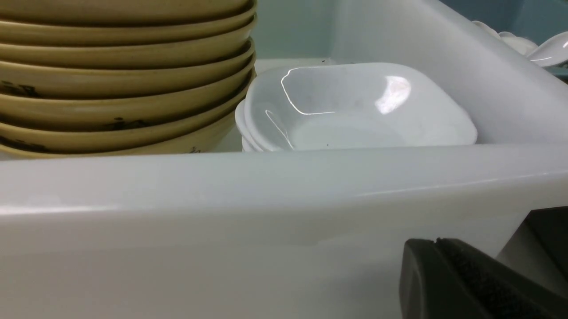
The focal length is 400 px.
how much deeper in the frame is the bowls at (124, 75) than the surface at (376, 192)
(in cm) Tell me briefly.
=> Around 9.4 cm, I think.
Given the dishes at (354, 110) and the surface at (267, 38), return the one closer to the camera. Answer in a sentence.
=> The nearer one is the dishes at (354, 110).
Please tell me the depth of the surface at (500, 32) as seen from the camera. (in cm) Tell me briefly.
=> Somewhere near 55.3 cm.
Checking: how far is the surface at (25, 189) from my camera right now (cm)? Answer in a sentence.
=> It's about 12.1 cm away.
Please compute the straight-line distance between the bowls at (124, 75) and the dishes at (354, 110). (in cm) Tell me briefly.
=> Roughly 15.0 cm in a straight line.
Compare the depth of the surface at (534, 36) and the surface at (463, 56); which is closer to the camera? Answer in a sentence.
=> The surface at (463, 56) is in front.
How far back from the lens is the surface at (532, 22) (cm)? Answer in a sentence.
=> It's 53.2 cm away.
